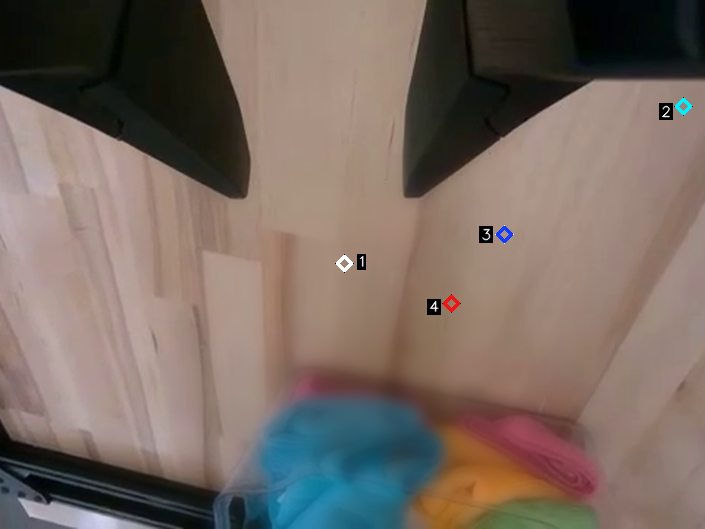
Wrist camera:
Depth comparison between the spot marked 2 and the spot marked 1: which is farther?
the spot marked 1
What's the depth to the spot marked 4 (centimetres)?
29.8 centimetres
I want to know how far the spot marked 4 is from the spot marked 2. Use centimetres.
15.7 centimetres
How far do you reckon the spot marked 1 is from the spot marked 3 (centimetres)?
9.7 centimetres
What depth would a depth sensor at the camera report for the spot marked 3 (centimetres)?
26.3 centimetres
